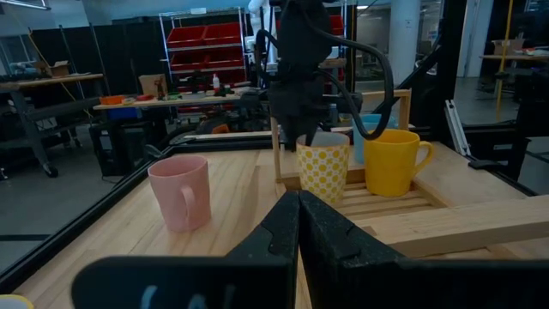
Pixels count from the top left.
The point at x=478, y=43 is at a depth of 478.4 centimeters.
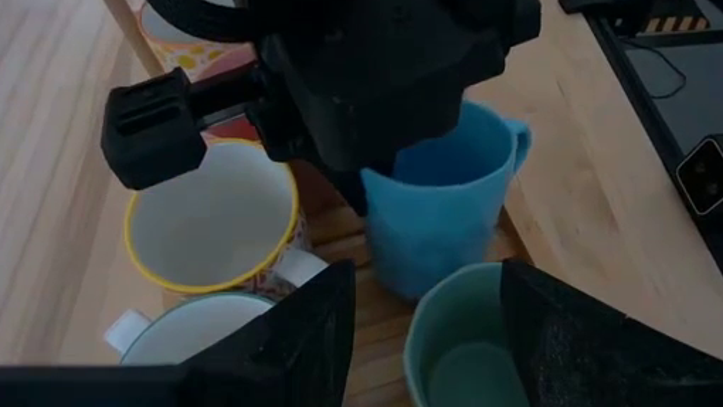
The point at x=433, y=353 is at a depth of 25.3 centimeters.
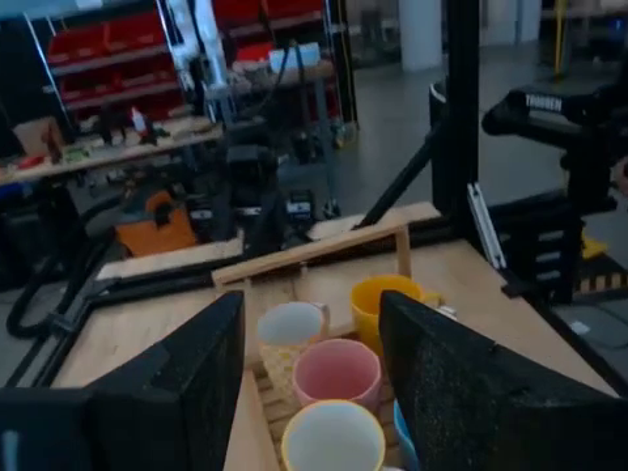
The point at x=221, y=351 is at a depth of 7.7 centimeters.
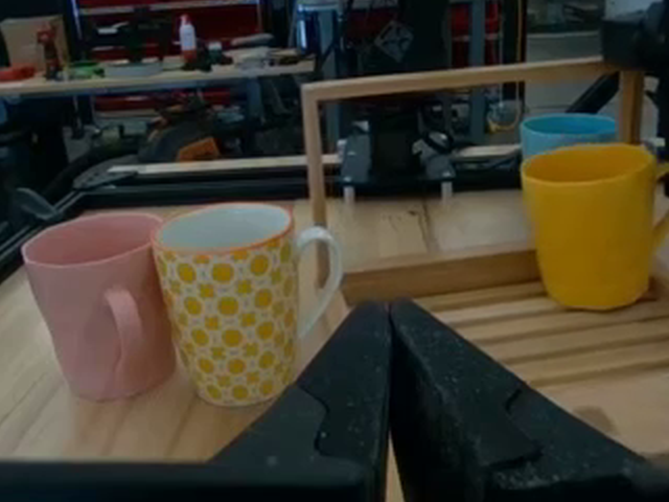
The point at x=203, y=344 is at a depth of 39.5 centimeters.
